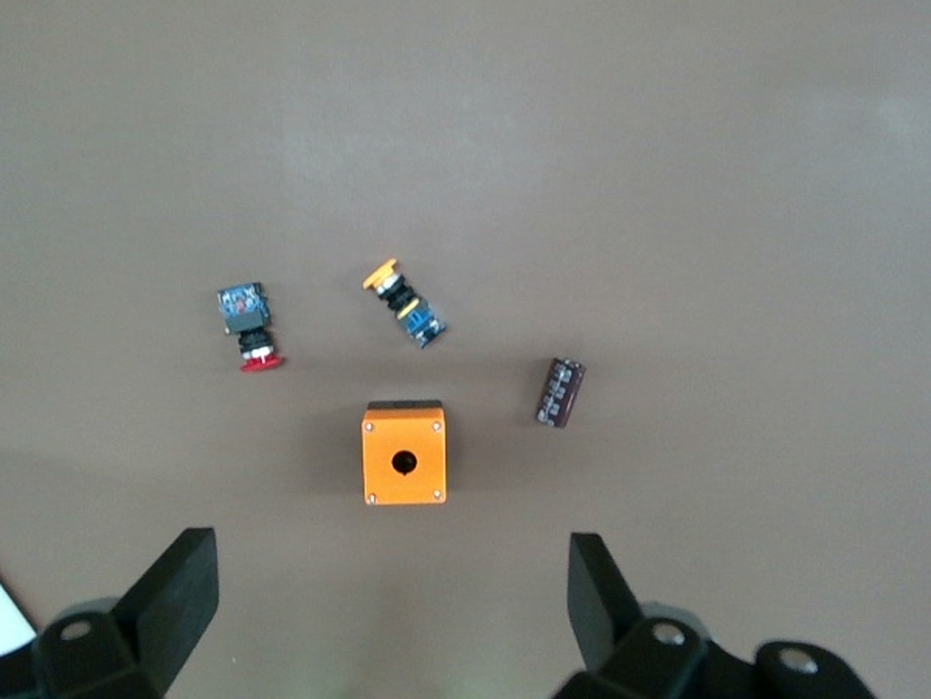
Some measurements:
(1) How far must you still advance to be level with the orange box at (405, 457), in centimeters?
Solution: 36.9 cm
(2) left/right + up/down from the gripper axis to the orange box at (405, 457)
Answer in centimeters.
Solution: 1.5 cm left and 10.0 cm down
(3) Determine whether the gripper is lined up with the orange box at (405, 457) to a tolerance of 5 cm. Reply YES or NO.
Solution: NO
